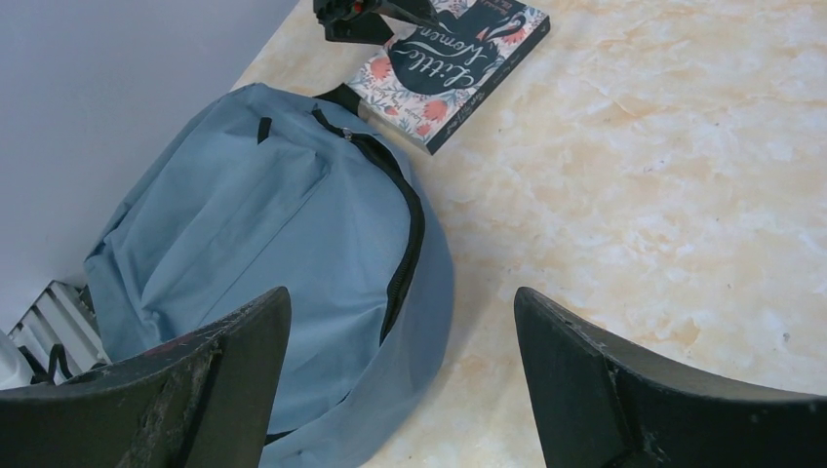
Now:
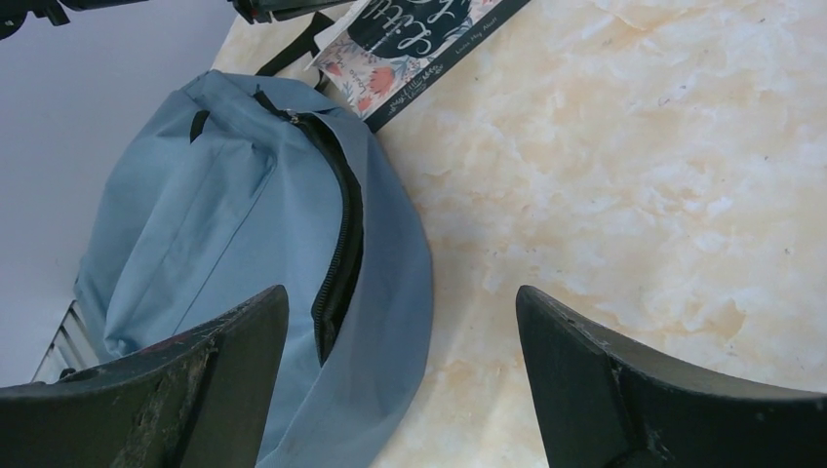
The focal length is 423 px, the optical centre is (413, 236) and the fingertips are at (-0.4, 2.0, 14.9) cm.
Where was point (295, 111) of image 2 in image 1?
[350, 131]
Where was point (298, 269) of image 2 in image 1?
[364, 257]
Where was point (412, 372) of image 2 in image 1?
[435, 360]
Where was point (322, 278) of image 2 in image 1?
[394, 268]
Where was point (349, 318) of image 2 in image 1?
[404, 304]
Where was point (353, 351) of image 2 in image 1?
[402, 333]
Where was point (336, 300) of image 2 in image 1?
[405, 286]
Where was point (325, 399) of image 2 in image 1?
[383, 366]
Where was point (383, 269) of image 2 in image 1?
[420, 272]
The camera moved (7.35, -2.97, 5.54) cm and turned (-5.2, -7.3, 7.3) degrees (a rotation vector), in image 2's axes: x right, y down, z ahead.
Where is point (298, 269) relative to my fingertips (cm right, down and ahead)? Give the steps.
Same point in image 1: (364, 257)
Lens distortion: small
Without the rotation = (364, 257) rotated by (5.2, 7.3, -7.3) degrees = (419, 221)
Parallax in x = 419 − 298 = 121 px
Pixels from centre = 419 − 413 = 6 px
Depth = (focal length × move right − pixels from centre × move ahead) ÷ parallax = (423 × 7.35 − 6 × 5.54) ÷ 121 = (3109.05 − 33.24) ÷ 121 = 3075.81 ÷ 121 = 25.4 cm
Right of the camera = (x − centre x) × depth ÷ focal length = (298 − 413) × 25.4 ÷ 423 = -6.9 cm
Down from the camera = (y − centre y) × depth ÷ focal length = (269 − 236) × 25.4 ÷ 423 = 2.0 cm
From the fingertips = (right, down, depth) − fingertips = (-6.9, 2.0, 25.4) − (-0.4, 2.0, 14.9) = (-6.5, 0.0, 10.5) cm
Would the fingertips close on that exact spot? no
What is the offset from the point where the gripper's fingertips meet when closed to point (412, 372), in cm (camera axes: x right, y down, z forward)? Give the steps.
Same point in image 1: (435, 360)
Lens distortion: small
Without the rotation = (435, 360) rotated by (5.2, 7.3, -7.3) degrees = (502, 314)
Parallax in x = 502 − 412 = 90 px
Pixels from centre = 502 − 413 = 89 px
Depth = (focal length × move right − pixels from centre × move ahead) ÷ parallax = (423 × 7.35 − 89 × 5.54) ÷ 90 = (3109.05 − 493.06) ÷ 90 = 2615.99 ÷ 90 = 29.1 cm
Right of the camera = (x − centre x) × depth ÷ focal length = (412 − 413) × 29.1 ÷ 423 = -0.1 cm
Down from the camera = (y − centre y) × depth ÷ focal length = (372 − 236) × 29.1 ÷ 423 = 9.4 cm
From the fingertips = (right, down, depth) − fingertips = (-0.1, 9.4, 29.1) − (-0.4, 2.0, 14.9) = (0.3, 7.4, 14.2) cm
Would the fingertips close on that exact spot? no
